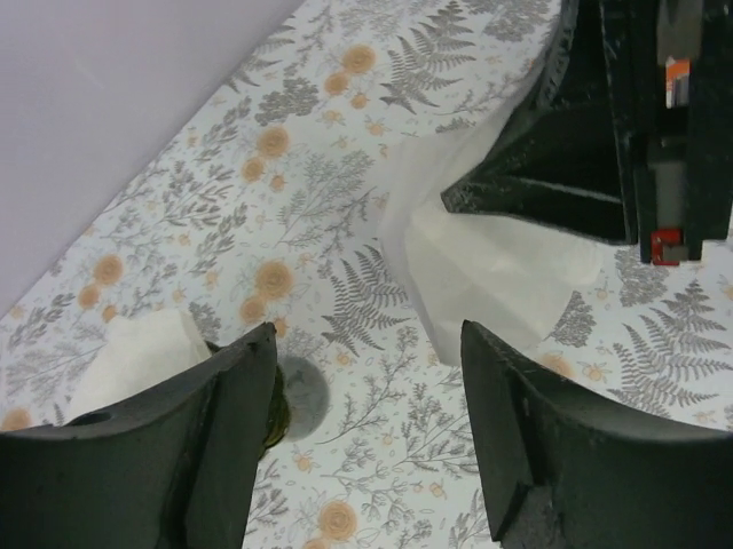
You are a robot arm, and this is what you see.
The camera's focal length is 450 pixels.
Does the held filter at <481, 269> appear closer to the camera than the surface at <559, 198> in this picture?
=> no
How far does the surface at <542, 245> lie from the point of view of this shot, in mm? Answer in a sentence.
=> The surface at <542, 245> sits 204 mm from the camera.
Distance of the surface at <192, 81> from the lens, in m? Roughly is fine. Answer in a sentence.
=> From the viewpoint of this photo, the surface at <192, 81> is 0.55 m away.
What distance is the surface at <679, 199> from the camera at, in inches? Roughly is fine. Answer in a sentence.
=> The surface at <679, 199> is at a depth of 5 in.
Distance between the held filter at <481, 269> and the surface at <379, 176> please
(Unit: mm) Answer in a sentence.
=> As the crow flies, the held filter at <481, 269> to the surface at <379, 176> is 338 mm.
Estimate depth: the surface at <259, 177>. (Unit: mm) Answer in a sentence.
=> In this image, the depth of the surface at <259, 177> is roughly 543 mm.
